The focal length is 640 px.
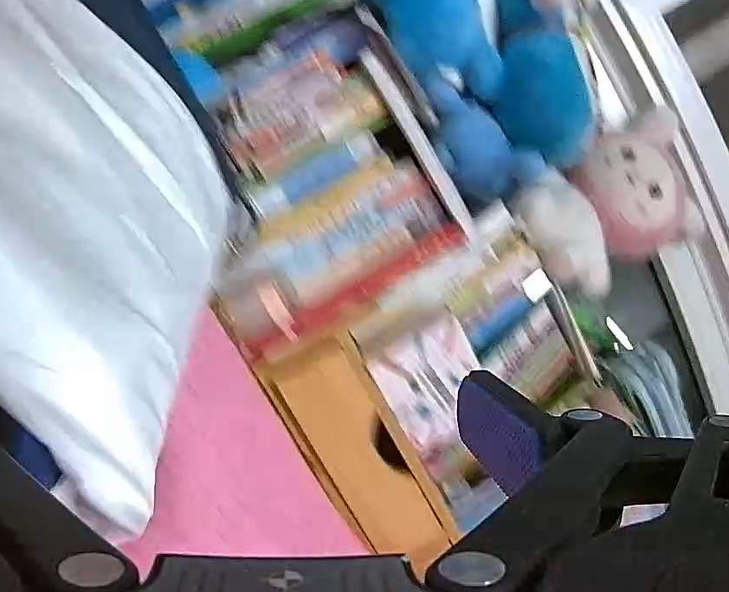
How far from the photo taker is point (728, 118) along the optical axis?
2.630 feet

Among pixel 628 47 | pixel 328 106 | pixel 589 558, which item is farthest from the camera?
pixel 628 47

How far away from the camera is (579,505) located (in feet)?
0.245

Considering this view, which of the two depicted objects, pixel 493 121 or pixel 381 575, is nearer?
pixel 381 575

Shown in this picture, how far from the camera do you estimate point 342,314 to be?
0.602 m

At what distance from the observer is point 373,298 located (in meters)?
0.608

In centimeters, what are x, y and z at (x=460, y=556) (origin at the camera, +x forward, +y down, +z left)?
(6.5, 2.8, -1.1)

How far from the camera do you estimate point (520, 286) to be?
0.661 m

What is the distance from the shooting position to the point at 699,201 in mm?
709

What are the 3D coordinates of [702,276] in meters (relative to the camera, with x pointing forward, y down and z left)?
(0.822, -0.016, -0.475)

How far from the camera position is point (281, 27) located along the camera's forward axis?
548mm

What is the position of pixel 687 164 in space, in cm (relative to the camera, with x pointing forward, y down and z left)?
(70.1, -14.6, -39.2)

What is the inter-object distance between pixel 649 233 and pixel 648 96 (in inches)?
7.74

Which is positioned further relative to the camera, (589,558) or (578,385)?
(578,385)

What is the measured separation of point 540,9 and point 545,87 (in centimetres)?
8.5

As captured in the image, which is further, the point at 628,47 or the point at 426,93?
the point at 628,47

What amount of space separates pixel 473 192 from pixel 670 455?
562mm

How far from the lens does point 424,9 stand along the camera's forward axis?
57.2 cm

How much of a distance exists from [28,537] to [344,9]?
579 mm

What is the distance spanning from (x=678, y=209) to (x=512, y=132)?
23.5cm

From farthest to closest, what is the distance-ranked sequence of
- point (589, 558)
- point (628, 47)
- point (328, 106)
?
point (628, 47), point (328, 106), point (589, 558)

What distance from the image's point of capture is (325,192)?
60.7 centimetres

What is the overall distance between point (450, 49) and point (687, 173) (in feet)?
1.105
